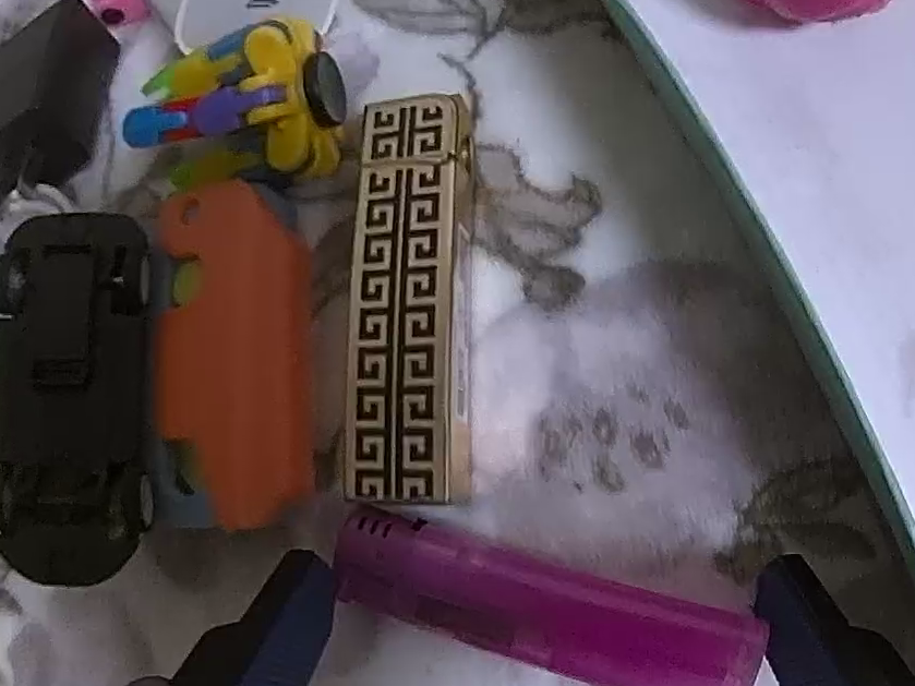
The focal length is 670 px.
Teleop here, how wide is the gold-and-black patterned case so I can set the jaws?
About 2.2 centimetres.
